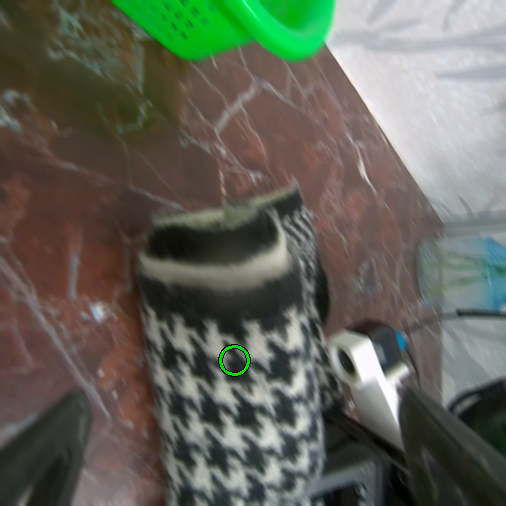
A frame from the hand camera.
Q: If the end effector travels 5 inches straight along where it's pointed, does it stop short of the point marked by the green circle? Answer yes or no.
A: No
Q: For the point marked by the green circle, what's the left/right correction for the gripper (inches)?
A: left by 0.2
